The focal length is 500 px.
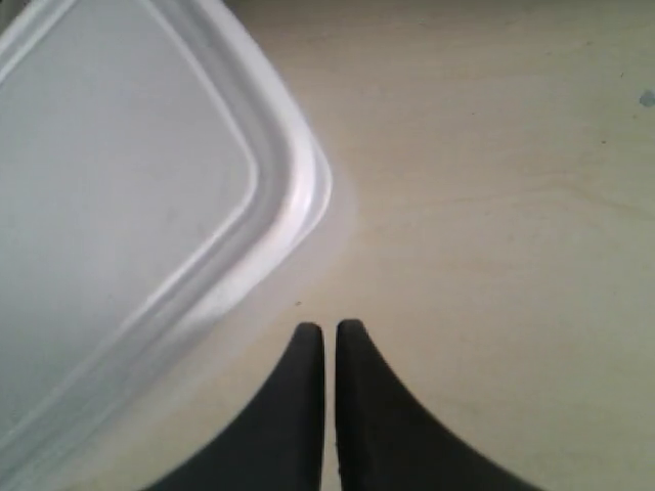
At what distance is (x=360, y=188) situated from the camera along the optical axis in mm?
187

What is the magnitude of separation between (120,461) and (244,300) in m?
0.085

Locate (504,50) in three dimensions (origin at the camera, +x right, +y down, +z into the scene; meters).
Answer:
(0.061, -0.060, 0.174)

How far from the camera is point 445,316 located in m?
0.168

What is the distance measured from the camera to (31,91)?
0.261 meters

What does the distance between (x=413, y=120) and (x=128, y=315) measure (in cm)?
14.1

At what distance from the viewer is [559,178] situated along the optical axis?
0.528ft

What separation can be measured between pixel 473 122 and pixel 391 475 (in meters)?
0.138

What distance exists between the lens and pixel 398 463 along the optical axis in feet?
0.211

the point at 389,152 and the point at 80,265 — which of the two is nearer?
the point at 389,152

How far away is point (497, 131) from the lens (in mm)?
171

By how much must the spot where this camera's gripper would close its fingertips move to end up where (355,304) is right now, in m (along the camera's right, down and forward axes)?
(0.009, -0.005, 0.061)

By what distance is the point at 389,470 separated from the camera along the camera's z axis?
0.063 m

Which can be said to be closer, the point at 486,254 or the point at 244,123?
the point at 486,254

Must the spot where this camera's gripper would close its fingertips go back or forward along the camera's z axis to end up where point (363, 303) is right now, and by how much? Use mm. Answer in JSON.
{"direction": "forward", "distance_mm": 59}

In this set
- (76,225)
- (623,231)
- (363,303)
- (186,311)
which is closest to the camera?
(623,231)

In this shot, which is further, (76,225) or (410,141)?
(76,225)

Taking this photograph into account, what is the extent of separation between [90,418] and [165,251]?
0.079m

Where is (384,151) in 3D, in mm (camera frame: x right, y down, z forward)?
(22, -27, 186)

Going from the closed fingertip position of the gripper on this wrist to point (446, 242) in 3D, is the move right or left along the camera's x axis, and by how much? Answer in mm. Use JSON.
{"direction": "right", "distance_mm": 40}

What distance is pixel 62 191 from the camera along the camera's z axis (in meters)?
0.239

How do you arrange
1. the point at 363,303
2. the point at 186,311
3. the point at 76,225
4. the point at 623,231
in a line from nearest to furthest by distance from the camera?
1. the point at 623,231
2. the point at 363,303
3. the point at 186,311
4. the point at 76,225

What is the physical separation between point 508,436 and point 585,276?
5.4 centimetres

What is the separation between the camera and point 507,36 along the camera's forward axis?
175 millimetres

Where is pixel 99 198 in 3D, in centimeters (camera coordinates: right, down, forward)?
(-10.2, -1.1, 23.0)

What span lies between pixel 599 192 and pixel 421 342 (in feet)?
0.239

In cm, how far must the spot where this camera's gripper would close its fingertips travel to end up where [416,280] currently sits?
6.3
